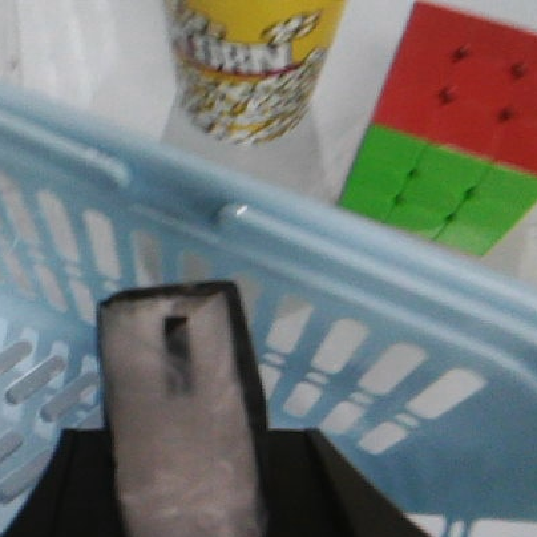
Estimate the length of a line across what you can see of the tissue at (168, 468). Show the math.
True span ≈ 2.1 cm
Opposite edges: (115, 475), (256, 457)
Span in the image = √((256 - 115)² + (475 - 457)²) = 142 px
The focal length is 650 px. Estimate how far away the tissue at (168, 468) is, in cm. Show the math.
Depth = focal length × true span / span in the image = 650 × 2.1 / 142 = 9.6 cm
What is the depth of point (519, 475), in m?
0.212
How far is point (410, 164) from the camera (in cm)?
33.0
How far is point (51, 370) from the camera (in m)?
0.360
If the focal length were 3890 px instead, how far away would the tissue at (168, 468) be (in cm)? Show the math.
Depth = focal length × true span / span in the image = 3890 × 2.1 / 142 = 57.5 cm
